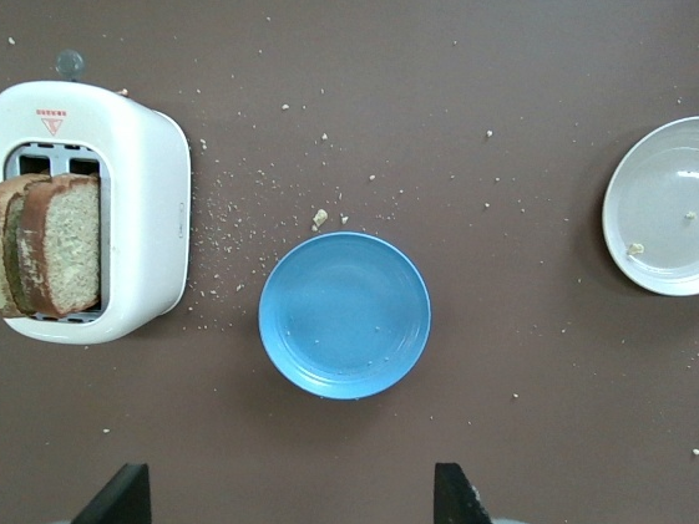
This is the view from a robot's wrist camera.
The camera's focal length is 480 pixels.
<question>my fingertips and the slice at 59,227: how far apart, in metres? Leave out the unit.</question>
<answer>0.284</answer>
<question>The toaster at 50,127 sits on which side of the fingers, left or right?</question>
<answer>left</answer>
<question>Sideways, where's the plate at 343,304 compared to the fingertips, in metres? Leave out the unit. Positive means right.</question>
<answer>0.032</answer>
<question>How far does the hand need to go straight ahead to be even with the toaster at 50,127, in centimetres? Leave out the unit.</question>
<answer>23.7</answer>
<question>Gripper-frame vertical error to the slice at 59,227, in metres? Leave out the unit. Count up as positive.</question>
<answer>0.093</answer>
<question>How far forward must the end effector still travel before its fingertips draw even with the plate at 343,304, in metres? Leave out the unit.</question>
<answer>0.411</answer>
